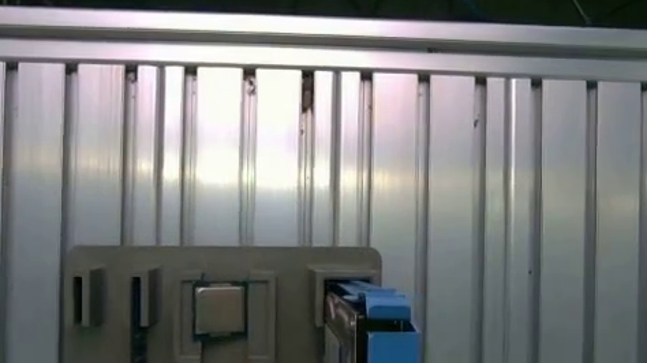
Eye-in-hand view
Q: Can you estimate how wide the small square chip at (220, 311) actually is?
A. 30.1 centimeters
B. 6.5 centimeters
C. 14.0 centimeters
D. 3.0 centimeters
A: D
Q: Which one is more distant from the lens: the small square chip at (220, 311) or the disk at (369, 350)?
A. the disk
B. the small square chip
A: B
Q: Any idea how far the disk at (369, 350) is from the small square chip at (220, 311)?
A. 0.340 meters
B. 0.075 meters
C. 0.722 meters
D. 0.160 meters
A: D
